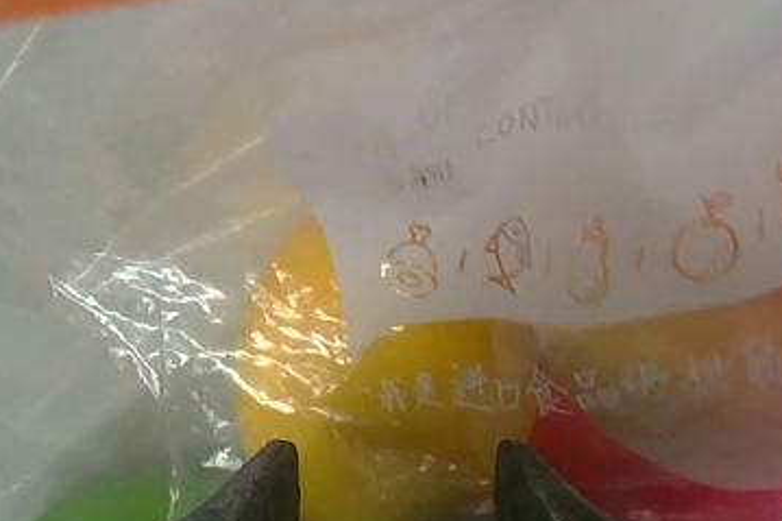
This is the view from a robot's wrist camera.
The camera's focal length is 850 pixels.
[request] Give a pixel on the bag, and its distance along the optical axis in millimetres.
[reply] <138, 229>, 190 mm
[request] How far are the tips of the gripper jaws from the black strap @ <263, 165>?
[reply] No black strap in view, so I can't say.
